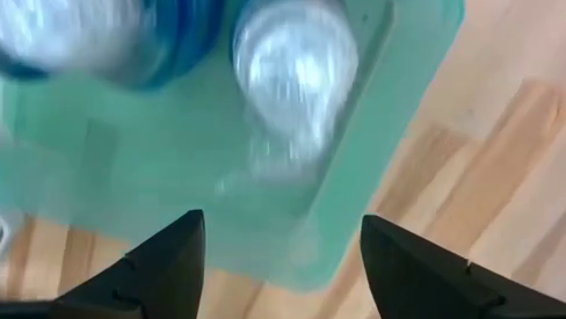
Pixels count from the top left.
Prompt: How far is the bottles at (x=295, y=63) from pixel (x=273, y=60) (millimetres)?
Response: 7

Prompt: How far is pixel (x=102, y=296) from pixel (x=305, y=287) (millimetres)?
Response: 283

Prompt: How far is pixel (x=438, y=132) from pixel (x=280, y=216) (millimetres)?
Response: 131

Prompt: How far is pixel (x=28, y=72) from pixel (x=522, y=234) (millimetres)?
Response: 346

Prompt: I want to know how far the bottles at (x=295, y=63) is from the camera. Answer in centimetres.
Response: 11.2

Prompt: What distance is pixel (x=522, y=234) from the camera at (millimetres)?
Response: 307

